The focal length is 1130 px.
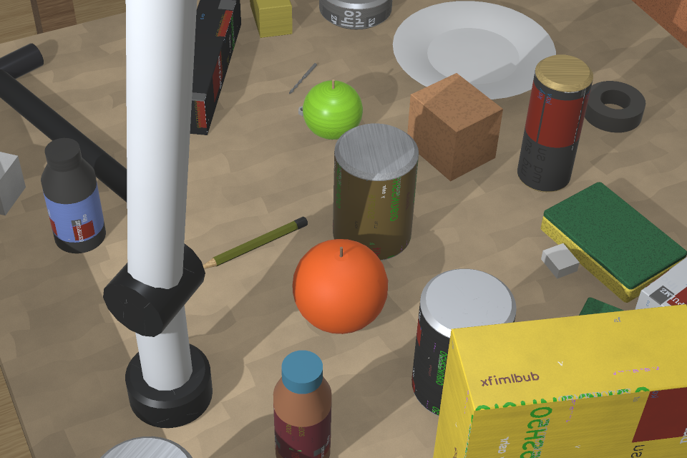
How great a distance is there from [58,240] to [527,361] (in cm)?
51.9

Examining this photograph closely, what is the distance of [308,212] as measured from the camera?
108.4 centimetres

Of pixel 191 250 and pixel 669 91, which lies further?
pixel 669 91

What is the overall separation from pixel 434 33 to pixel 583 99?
29.5 cm

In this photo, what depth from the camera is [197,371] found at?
0.906m

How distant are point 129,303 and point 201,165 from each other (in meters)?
0.339

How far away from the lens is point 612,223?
1.047 meters

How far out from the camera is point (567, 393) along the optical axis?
666mm

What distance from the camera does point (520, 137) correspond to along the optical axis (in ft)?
3.829

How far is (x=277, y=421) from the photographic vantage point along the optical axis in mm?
848

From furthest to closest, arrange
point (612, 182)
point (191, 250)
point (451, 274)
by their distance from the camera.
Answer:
point (612, 182) → point (451, 274) → point (191, 250)

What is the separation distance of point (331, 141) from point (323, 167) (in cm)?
4.0

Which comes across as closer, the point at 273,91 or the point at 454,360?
the point at 454,360

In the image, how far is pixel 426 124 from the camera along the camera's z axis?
110.9 centimetres

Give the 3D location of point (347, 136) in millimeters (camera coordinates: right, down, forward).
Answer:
(3, -82, 996)

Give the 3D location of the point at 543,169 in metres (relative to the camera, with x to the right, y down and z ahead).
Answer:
(0.192, -0.057, 1.085)

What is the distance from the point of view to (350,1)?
4.171ft

